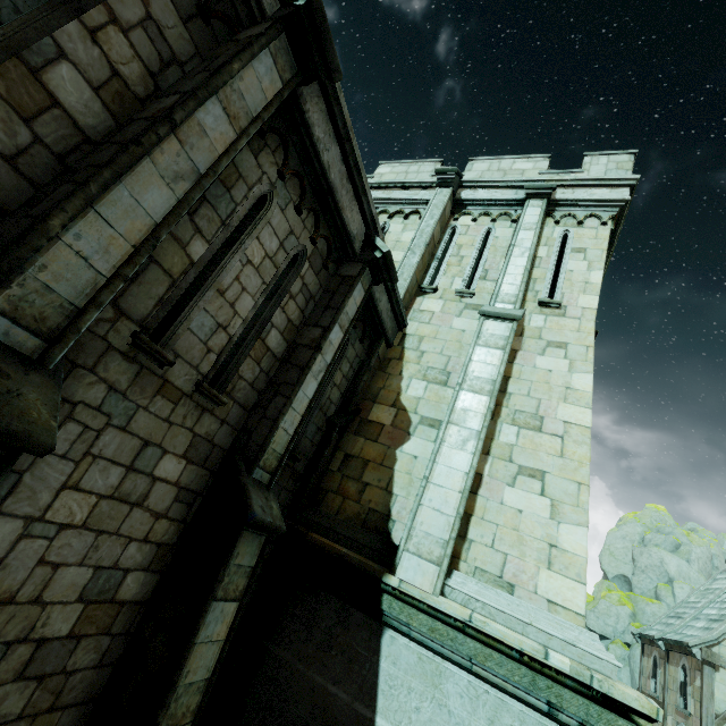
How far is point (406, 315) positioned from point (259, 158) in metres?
5.54

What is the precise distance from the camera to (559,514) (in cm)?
579

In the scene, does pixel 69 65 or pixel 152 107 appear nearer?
pixel 69 65

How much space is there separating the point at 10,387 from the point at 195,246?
2.21 meters

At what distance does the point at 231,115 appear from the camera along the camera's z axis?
3.41 m

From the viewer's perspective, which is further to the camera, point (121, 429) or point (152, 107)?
point (121, 429)

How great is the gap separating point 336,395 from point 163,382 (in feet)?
12.4

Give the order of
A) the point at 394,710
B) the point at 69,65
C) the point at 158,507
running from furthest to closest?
the point at 394,710 → the point at 158,507 → the point at 69,65

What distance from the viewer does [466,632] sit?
488 centimetres

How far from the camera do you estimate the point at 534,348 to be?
7.71 metres

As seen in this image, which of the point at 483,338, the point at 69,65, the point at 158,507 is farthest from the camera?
the point at 483,338

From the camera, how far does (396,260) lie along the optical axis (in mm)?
10484

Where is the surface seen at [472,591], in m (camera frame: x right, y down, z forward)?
(1.58, 3.31, 5.25)

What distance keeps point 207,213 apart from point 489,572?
246 inches

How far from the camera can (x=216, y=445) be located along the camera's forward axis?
4676 mm

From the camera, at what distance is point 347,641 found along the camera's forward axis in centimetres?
542

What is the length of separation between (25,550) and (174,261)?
278 centimetres

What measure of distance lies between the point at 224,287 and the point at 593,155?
1116 centimetres

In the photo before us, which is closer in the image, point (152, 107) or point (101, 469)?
point (152, 107)

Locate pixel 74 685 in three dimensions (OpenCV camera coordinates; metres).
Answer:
(-2.75, 3.07, 3.45)

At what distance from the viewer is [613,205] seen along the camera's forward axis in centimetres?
913

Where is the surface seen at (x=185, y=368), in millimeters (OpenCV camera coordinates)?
(-1985, 57, 4059)

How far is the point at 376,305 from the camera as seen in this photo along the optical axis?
748 cm
